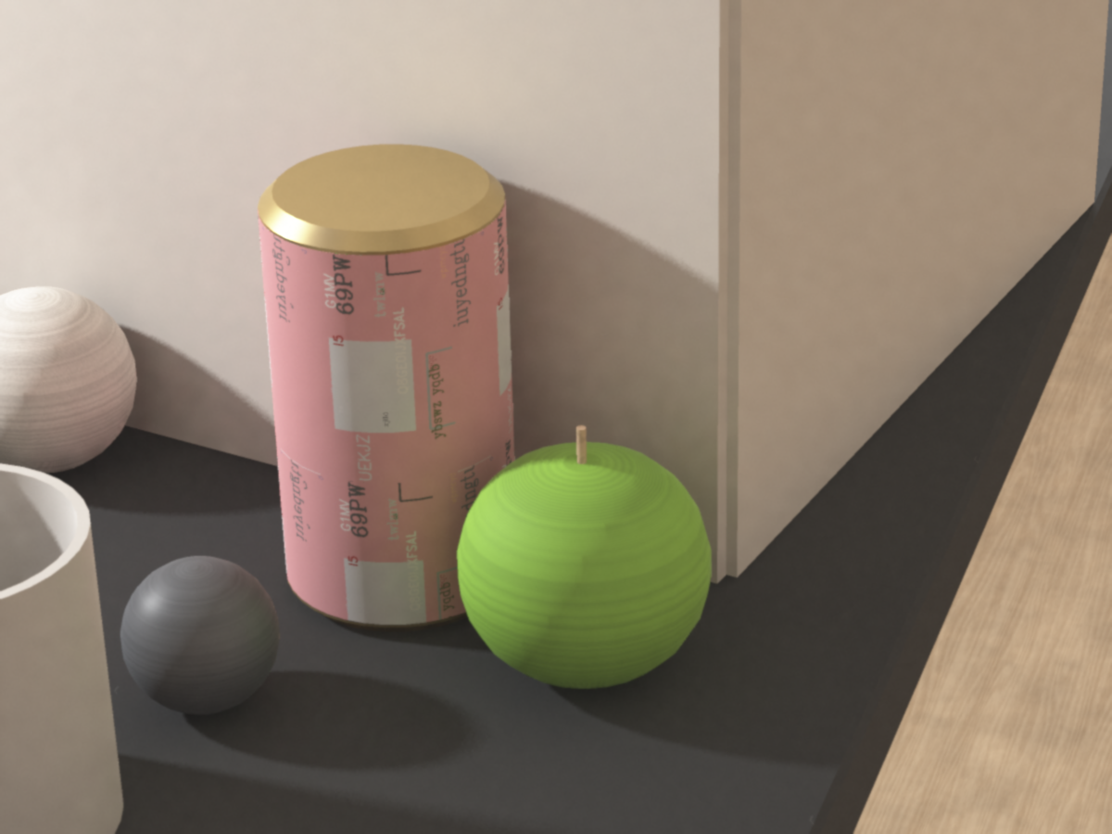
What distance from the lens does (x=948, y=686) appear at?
2.092 metres

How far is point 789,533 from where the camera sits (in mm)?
827

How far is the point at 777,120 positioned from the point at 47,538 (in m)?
0.223

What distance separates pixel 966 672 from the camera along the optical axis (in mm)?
2108

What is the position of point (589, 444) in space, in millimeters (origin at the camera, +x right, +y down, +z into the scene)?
(9, 7, 752)

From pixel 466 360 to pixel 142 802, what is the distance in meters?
0.143

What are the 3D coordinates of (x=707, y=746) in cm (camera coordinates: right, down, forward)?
(3.9, 8.5, 73.3)

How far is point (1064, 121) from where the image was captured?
3.211 ft

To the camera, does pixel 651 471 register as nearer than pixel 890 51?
Yes

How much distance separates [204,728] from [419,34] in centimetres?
19.6

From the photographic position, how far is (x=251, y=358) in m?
0.855

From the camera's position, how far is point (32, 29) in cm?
84.2

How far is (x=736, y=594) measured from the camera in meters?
0.798

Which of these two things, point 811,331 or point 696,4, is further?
point 811,331

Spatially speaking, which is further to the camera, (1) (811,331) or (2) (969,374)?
(2) (969,374)

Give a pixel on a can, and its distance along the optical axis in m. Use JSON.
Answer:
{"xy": [385, 373], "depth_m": 0.742}

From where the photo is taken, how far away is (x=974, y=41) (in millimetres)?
882

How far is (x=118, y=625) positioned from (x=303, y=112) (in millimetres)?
154
